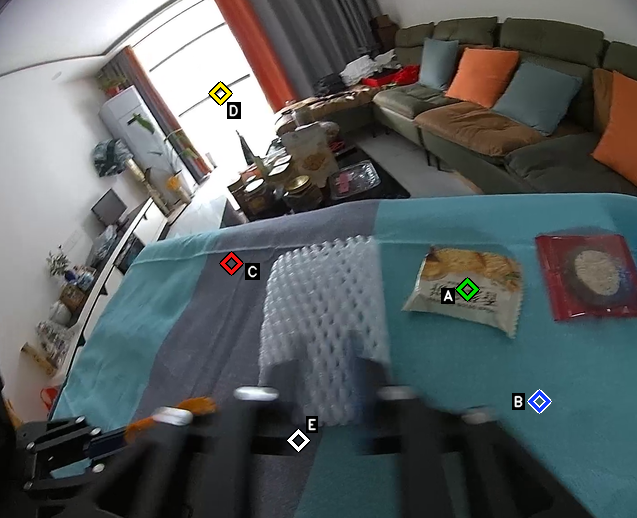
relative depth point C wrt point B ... 0.164 meters
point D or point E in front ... point E
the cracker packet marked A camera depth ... 0.131 meters
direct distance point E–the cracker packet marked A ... 0.118 meters
